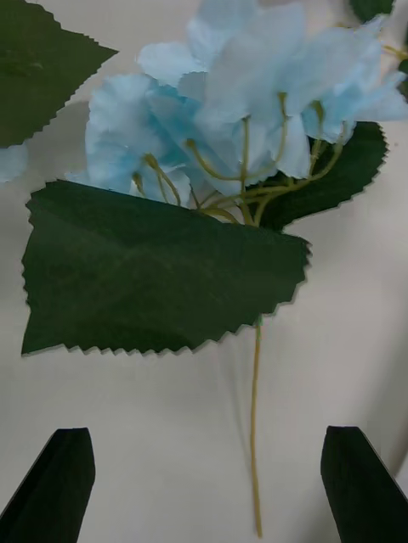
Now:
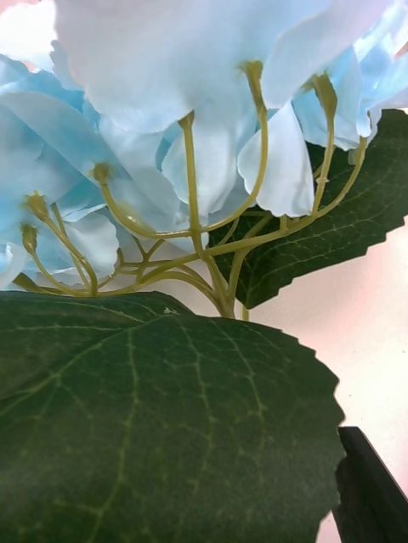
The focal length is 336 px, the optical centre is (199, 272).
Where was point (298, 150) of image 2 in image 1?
[302, 139]
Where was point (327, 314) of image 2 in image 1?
[318, 261]
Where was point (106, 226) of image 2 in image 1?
[184, 177]
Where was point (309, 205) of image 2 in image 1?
[307, 172]
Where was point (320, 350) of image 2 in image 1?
[310, 286]
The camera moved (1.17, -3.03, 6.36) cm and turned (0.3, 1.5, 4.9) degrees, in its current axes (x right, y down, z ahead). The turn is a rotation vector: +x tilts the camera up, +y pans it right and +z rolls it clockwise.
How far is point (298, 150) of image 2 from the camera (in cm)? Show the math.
Match in image 1: (302, 139)
Lens distortion: small
With the camera's turn undone = (302, 139) rotated by (-0.3, -1.5, -4.9) degrees = (281, 134)
Disparity in x = 281 − 298 = -17 px
Pixels from centre = 281 − 199 = 82 px
Depth = (focal length × move right − pixels from centre × move ahead) ÷ disparity = (336 × 1.17 − 82 × 6.36) ÷ (-17) = (393.12 − 521.52) ÷ (-17) = -128.4 ÷ (-17) = 7.6 cm
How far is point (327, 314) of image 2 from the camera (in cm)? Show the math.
Match in image 1: (318, 261)
Lens distortion: small
With the camera's turn undone = (318, 261) rotated by (-0.3, -1.5, -4.9) degrees = (307, 253)
Disparity in y = 253 − 314 = -61 px
Pixels from centre = 253 − 272 = -19 px
Depth = (focal length × move down − pixels from centre × move ahead) ÷ disparity = (336 × (-3.03) − (-19) × 6.36) ÷ (-61) = (-1018.08 − (-120.84)) ÷ (-61) = -897.24 ÷ (-61) = 14.7 cm
